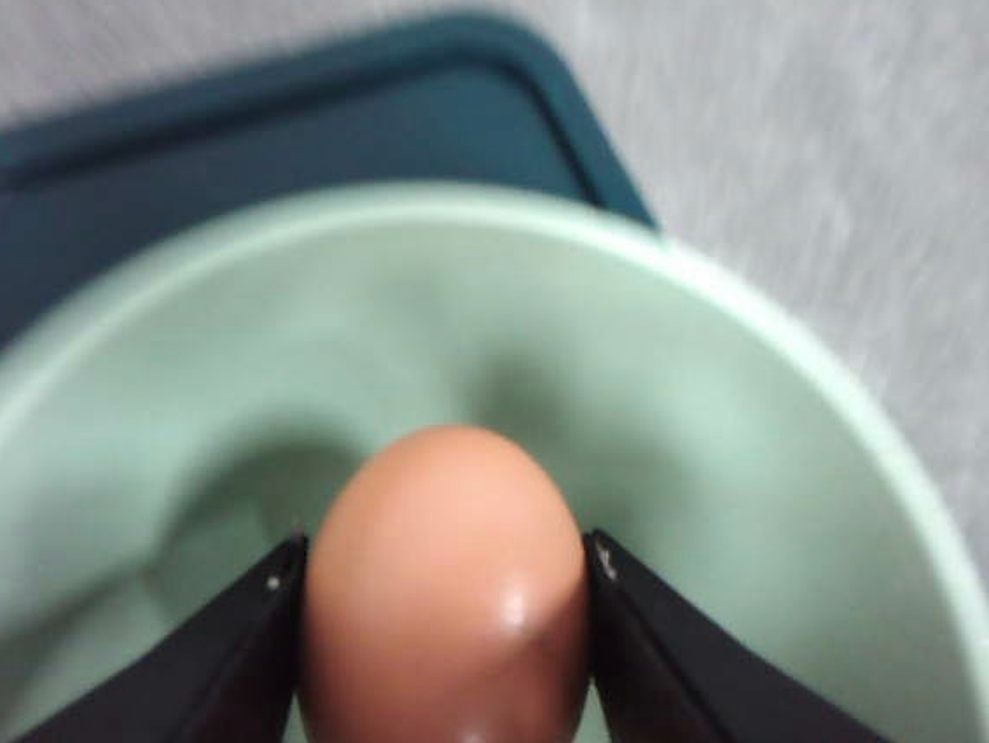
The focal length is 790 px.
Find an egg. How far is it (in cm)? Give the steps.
Pixel: (448, 600)
Edge pixels: (304, 606), (586, 606)
Size in the image = 586 − 304 = 282 px
Real size ≈ 3.8 cm
Depth = focal length × real size ÷ size in the image = 790 × 3.8 ÷ 282 = 10.6 cm
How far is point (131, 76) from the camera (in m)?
0.184
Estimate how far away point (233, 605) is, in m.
0.102
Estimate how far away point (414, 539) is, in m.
0.102
